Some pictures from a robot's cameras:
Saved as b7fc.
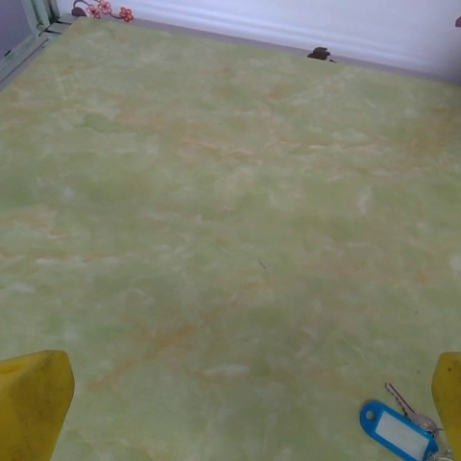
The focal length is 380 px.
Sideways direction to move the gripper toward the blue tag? right
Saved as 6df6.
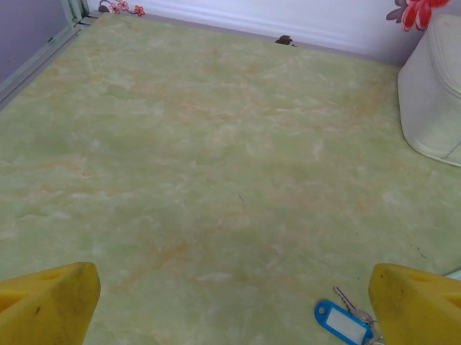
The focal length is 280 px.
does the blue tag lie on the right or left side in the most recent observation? right
